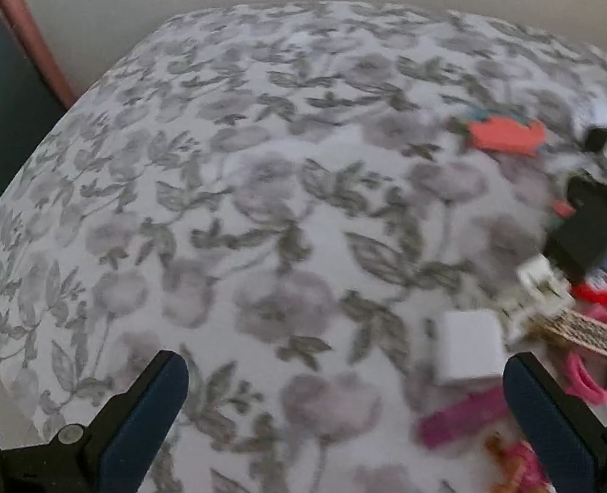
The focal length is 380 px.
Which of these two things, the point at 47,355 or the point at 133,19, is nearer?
the point at 47,355

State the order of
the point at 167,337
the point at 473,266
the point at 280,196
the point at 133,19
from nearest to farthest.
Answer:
1. the point at 473,266
2. the point at 167,337
3. the point at 280,196
4. the point at 133,19

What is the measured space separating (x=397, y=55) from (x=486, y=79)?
0.359 feet

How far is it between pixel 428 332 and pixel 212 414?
15.6 cm

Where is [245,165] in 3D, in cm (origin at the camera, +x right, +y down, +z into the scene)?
(-5.6, -7.6, 34.3)

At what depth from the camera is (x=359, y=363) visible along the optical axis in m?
0.23

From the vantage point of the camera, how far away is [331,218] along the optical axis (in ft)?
0.95

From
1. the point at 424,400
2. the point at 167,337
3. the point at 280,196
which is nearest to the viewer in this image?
the point at 424,400

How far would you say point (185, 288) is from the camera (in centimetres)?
28.8

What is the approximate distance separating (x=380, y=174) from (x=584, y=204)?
0.16 metres

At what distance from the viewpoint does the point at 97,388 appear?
0.26 m

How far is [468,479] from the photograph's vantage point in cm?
17.4

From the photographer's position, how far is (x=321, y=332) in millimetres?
245

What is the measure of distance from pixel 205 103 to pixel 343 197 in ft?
0.78

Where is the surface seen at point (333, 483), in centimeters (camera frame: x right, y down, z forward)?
(1.4, 14.2, 19.2)

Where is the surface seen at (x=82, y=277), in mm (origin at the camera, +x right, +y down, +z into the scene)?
(-222, 30, 327)

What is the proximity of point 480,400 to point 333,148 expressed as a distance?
0.24 metres

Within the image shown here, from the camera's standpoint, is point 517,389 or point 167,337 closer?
point 517,389

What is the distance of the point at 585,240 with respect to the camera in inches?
7.22

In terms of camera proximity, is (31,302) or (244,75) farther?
(244,75)

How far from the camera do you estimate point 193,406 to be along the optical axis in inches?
9.38

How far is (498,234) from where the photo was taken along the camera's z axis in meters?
0.25

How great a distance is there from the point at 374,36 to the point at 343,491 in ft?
1.59
